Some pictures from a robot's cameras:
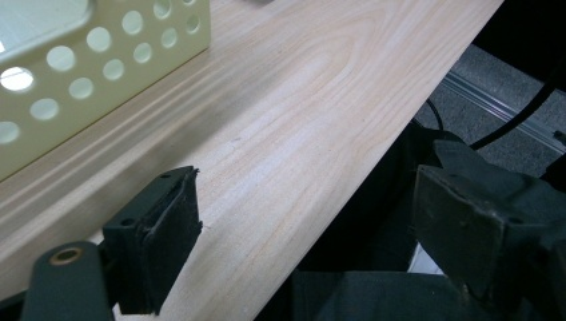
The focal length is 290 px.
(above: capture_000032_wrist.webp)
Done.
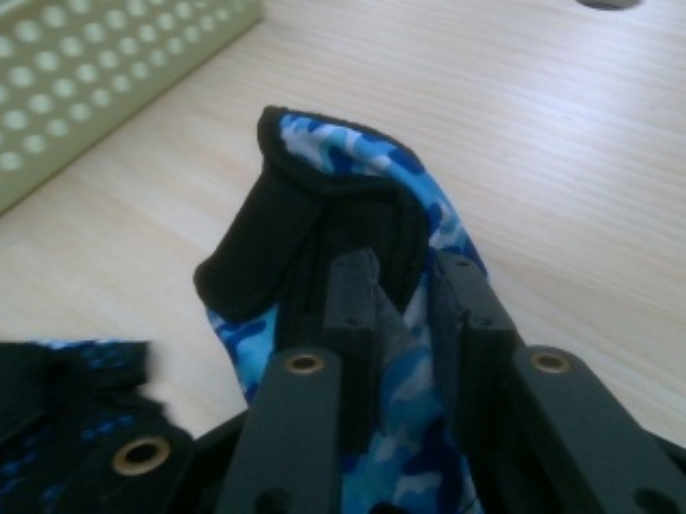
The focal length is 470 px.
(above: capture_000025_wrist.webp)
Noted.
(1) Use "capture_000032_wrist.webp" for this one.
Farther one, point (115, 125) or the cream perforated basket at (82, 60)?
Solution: point (115, 125)
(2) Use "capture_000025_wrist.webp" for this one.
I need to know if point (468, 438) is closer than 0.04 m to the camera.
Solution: No.
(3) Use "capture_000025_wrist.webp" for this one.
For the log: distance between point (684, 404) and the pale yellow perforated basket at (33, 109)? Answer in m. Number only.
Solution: 0.317
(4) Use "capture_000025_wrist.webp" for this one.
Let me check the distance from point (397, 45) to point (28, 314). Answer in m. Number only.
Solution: 0.265
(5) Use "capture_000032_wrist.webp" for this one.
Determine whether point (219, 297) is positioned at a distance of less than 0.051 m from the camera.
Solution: No.
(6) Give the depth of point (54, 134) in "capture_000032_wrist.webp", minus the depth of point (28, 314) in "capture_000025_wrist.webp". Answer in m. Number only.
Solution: -0.093
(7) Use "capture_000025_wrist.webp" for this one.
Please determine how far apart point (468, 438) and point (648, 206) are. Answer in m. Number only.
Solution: 0.193
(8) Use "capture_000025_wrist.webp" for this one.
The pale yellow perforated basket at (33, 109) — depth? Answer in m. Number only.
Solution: 0.240
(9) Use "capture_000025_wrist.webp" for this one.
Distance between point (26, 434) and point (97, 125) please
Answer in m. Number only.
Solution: 0.178
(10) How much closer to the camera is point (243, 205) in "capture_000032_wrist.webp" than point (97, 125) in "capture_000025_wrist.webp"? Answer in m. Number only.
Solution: 0.146
